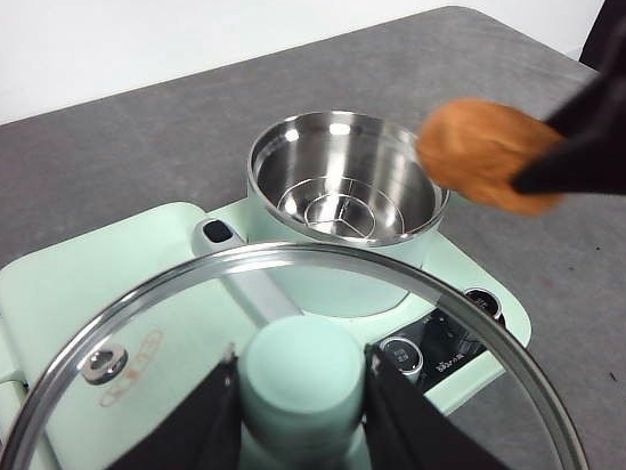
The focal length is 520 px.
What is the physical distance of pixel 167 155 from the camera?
24.16 inches

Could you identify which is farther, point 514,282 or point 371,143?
point 514,282

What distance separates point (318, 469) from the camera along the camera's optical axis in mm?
108

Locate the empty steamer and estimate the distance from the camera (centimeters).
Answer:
[344, 194], 47.1 centimeters

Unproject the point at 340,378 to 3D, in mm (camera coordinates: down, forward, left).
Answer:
(29, 105, -6)

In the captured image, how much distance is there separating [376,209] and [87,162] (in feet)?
1.135

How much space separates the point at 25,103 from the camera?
0.633 m

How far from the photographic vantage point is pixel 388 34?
89.0 cm

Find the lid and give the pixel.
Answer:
(147, 324)

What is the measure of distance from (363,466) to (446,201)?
0.296 m

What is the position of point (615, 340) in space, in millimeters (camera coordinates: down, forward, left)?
(99, 489, -281)

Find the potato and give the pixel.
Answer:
(485, 152)

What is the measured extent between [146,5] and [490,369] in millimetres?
576

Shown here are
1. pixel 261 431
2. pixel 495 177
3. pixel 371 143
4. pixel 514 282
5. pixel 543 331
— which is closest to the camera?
pixel 261 431

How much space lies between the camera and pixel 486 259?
54.7 centimetres

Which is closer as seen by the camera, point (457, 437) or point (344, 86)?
point (457, 437)

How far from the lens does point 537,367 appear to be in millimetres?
159

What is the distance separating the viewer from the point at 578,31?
1373 mm

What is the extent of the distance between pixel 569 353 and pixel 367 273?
0.361 meters

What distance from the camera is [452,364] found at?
381mm
